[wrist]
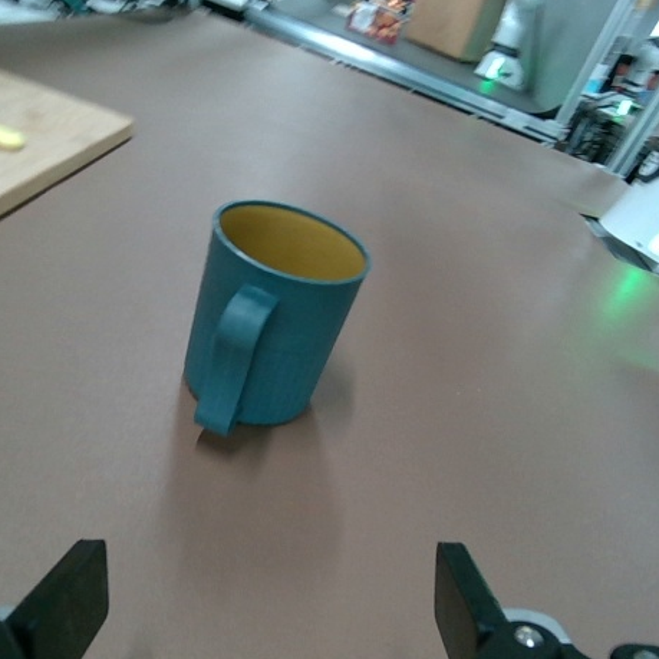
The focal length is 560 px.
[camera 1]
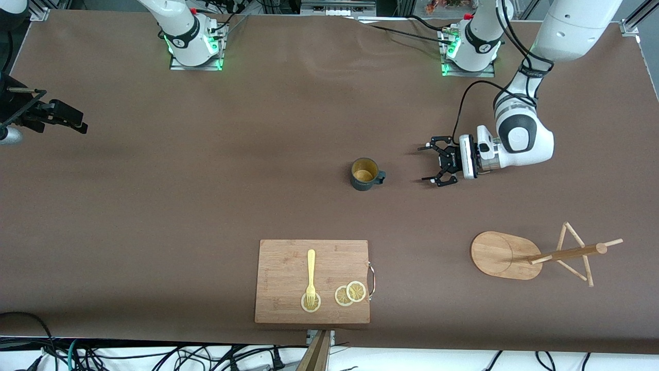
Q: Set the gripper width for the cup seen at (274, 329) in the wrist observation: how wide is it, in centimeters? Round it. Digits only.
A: 7
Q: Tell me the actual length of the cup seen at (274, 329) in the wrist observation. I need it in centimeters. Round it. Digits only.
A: 12
